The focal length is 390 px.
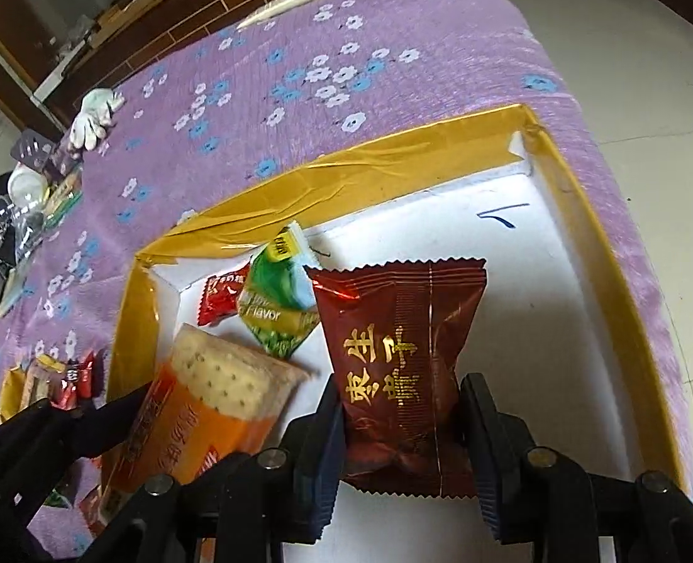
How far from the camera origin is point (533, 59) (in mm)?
224

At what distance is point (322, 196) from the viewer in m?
0.19

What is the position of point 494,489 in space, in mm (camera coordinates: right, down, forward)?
(30, 45, 70)

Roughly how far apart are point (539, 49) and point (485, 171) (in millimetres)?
164

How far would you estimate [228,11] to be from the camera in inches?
36.11

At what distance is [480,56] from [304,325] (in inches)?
9.03

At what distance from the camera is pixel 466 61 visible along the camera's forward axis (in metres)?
0.24

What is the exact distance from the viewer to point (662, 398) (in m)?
0.07

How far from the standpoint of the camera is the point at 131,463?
140 mm

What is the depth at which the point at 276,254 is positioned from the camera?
0.548ft

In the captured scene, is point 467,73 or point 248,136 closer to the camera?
point 467,73

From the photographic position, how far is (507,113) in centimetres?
14.4

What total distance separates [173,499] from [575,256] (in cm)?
15.6

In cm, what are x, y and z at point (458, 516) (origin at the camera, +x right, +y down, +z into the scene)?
(3.8, 8.6, 11.8)

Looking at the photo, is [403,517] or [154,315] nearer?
[403,517]

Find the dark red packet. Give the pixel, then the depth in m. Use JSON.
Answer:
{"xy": [402, 357], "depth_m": 0.101}

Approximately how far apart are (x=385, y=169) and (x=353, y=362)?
4.11 inches

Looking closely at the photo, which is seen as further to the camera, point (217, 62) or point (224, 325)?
point (217, 62)
